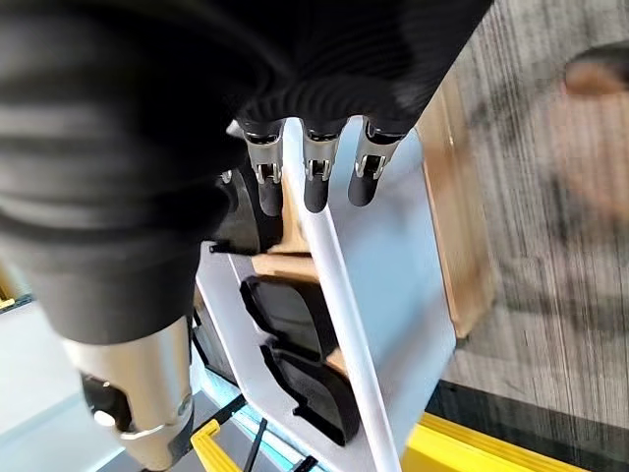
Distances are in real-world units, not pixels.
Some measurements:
How long would a straight line from point [123, 357] to point [467, 188] be? The estimated distance from point [467, 188] to point [123, 357] is 55.7 cm.
Give the depth of point [382, 127] relative to the camera. The depth of point [382, 127] is 10.2 cm.
what is distance of point [502, 383] to the camera The picture puts point [502, 383] at a depth of 64.2 cm.
Looking at this photo, what's the depth of point [430, 191]? In camera coordinates, point [430, 191] has a depth of 44.2 cm.
Is point [110, 416] less than 13 cm from the camera? yes
